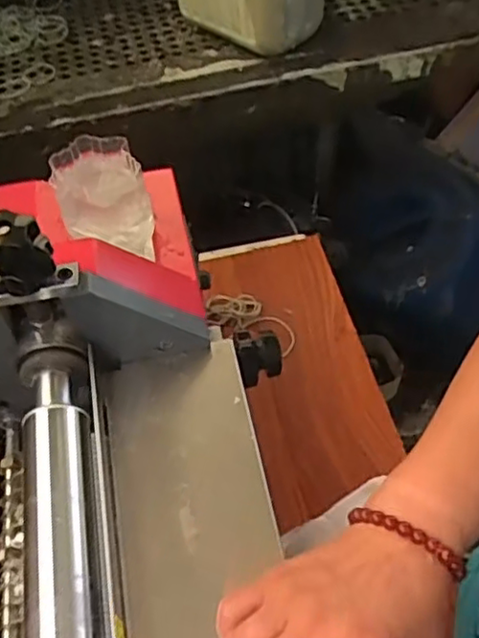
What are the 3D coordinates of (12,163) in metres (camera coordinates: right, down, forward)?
(-0.303, -0.207, 0.886)

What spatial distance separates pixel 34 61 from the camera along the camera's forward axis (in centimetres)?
96.6

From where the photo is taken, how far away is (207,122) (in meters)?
0.98

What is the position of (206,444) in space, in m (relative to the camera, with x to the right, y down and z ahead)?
(-0.023, 0.087, 0.448)

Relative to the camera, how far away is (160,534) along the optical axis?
1.338 ft

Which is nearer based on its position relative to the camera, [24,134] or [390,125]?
[24,134]

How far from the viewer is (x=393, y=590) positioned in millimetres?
322

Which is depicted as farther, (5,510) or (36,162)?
(36,162)

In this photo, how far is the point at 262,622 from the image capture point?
1.048ft

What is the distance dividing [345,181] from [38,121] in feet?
2.11

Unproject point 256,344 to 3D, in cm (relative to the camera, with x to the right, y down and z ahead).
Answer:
(1.3, 2.1, 52.4)

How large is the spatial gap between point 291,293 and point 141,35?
1.597 feet

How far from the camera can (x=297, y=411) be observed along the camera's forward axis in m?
0.68

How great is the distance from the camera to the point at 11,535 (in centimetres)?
44.4

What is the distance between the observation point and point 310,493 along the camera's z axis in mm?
619

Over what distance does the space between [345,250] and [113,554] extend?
39.15 inches

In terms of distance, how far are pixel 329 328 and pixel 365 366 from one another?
0.06 meters

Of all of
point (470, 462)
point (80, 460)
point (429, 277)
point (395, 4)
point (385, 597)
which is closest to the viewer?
point (385, 597)

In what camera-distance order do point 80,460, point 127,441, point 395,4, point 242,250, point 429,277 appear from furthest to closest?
point 429,277 → point 395,4 → point 242,250 → point 127,441 → point 80,460

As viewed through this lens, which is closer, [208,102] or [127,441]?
[127,441]

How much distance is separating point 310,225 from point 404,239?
0.20 meters

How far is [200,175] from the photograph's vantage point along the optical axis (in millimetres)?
1204

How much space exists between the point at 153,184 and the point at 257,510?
12.52 inches
